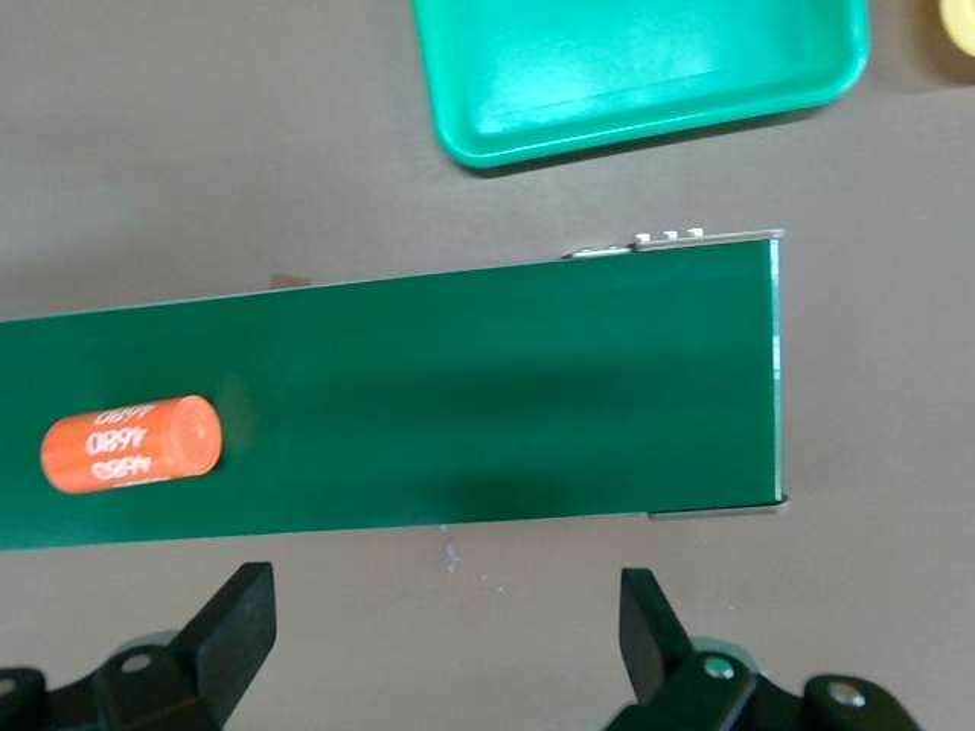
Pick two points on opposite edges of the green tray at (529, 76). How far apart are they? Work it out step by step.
Actual size ≈ 24.7 cm
Opposite edges: (428, 83), (852, 83)
Size in the image = 852 − 428 = 424 px
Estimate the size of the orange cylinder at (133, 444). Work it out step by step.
Actual size ≈ 10.2 cm
Opposite edges: (42, 459), (221, 431)
Size in the image = √((221 − 42)² + (459 − 431)²) = 181 px
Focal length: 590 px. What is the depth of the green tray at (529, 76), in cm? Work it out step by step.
Depth = focal length × actual size ÷ size in the image = 590 × 24.7 ÷ 424 = 34.4 cm
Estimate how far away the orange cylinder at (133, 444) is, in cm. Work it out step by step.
Depth = focal length × actual size ÷ size in the image = 590 × 10.2 ÷ 181 = 33.2 cm
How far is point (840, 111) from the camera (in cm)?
36.0
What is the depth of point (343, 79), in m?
0.381
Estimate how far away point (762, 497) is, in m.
0.338
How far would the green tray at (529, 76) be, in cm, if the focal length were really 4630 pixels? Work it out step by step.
Depth = focal length × actual size ÷ size in the image = 4630 × 24.7 ÷ 424 = 269.7 cm
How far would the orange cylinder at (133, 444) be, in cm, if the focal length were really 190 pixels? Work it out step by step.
Depth = focal length × actual size ÷ size in the image = 190 × 10.2 ÷ 181 = 10.7 cm
